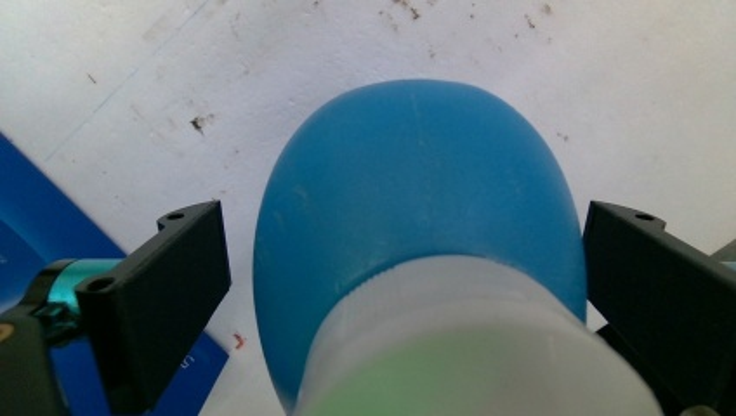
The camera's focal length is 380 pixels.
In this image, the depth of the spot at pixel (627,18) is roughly 199 millimetres.
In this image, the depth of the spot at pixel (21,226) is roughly 178 millimetres.
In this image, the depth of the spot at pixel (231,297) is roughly 232 millimetres.
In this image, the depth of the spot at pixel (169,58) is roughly 198 millimetres.
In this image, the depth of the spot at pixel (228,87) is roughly 202 millimetres.
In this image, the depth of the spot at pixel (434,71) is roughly 204 millimetres.
